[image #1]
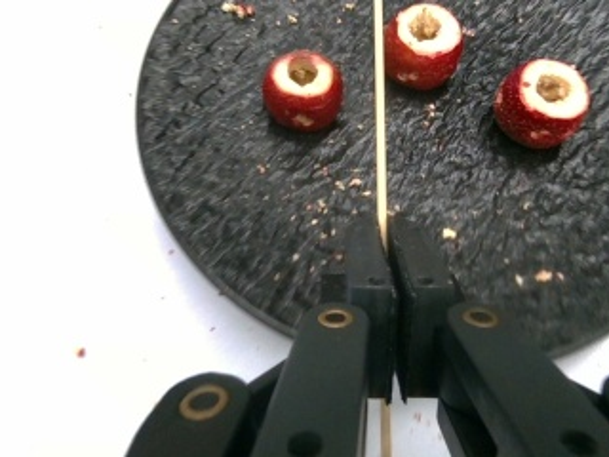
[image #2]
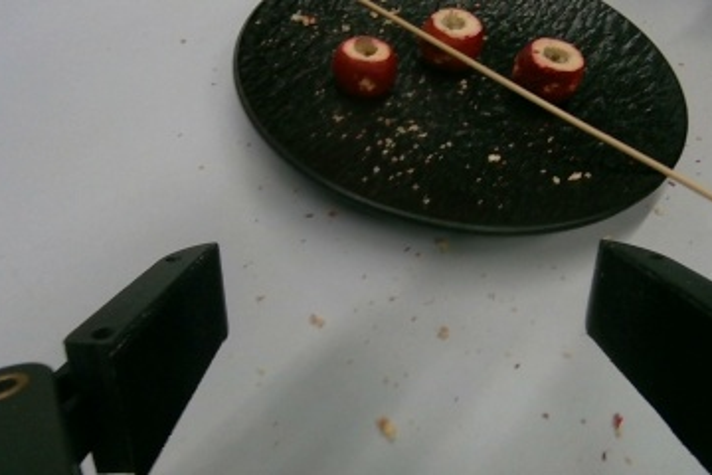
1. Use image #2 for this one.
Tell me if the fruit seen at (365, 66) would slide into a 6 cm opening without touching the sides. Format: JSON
{"answer": true}
